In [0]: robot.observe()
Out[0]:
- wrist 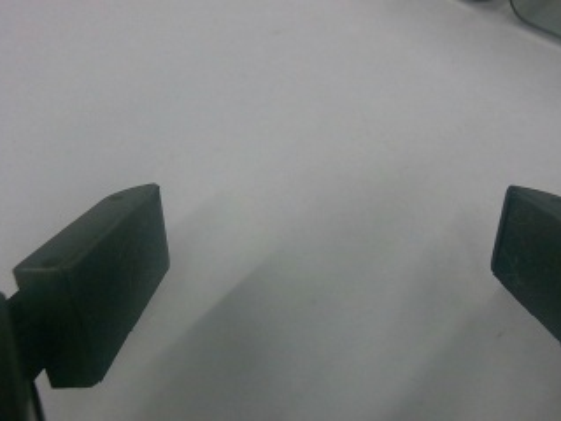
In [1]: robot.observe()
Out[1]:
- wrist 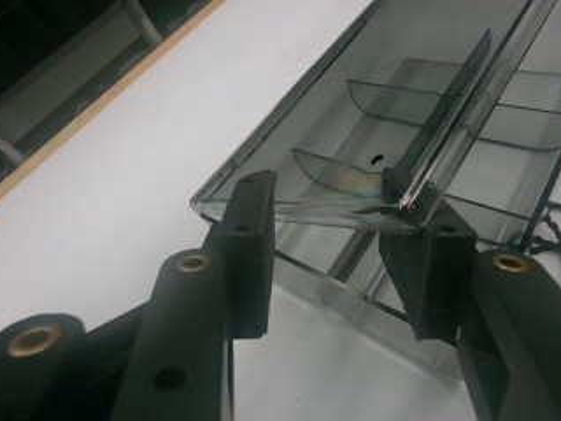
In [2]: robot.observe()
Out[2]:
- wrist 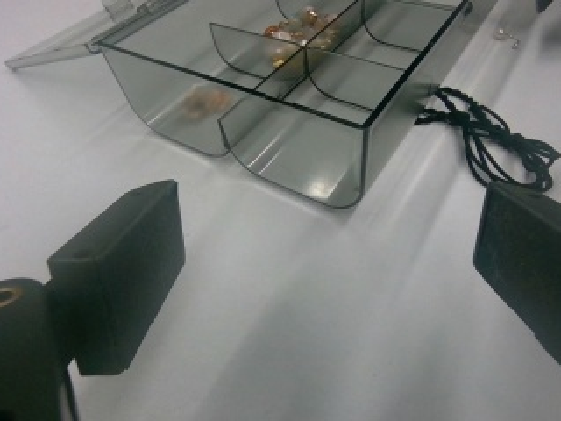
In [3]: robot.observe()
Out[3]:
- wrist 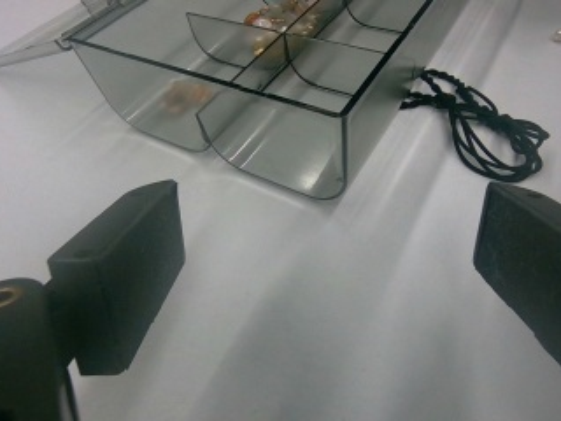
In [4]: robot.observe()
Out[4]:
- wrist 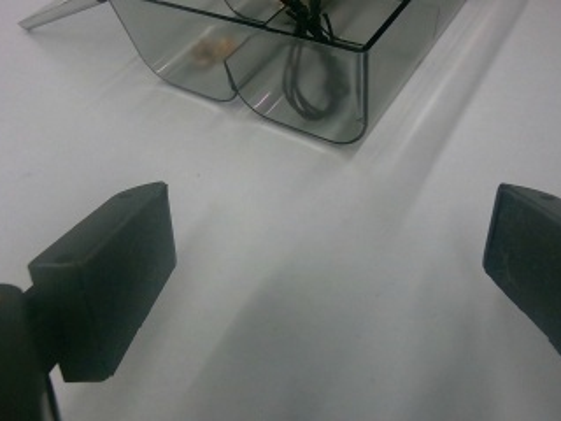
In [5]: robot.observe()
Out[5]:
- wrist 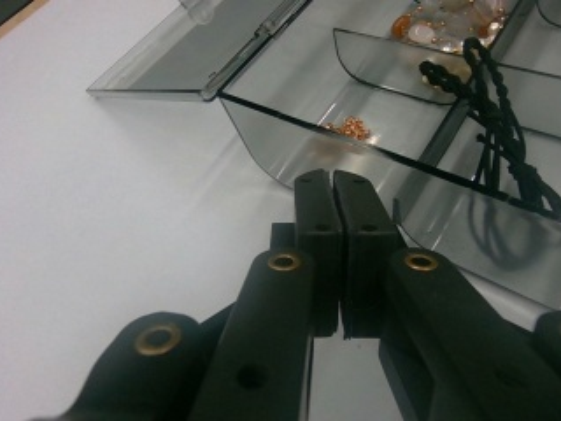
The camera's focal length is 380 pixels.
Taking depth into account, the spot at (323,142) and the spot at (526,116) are 8.3 cm apart.
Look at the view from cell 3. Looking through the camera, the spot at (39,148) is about 18.9 cm away.
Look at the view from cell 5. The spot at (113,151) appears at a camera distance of 19.0 cm.
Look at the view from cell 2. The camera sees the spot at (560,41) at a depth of 20.1 cm.
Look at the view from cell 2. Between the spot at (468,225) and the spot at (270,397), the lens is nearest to the spot at (270,397).
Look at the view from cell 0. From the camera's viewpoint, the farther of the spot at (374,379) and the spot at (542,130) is the spot at (542,130).
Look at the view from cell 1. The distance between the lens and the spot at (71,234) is 27.7 cm.
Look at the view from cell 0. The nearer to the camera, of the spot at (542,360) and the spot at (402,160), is the spot at (542,360).
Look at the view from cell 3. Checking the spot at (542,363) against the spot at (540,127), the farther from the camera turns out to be the spot at (540,127).
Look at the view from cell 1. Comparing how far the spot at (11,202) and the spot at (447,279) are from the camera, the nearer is the spot at (447,279).
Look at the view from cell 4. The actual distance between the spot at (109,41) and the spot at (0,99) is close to 6.5 cm.
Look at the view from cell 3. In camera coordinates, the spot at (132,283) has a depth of 7.9 cm.
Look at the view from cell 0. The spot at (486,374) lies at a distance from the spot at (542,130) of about 8.7 cm.
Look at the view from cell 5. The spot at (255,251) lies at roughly 13.9 cm from the camera.
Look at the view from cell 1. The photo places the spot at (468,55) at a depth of 22.9 cm.
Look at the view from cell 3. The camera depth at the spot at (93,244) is 7.2 cm.
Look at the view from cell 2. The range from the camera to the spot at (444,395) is 10.0 cm.
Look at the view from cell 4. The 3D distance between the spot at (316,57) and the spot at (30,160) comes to 14.0 cm.
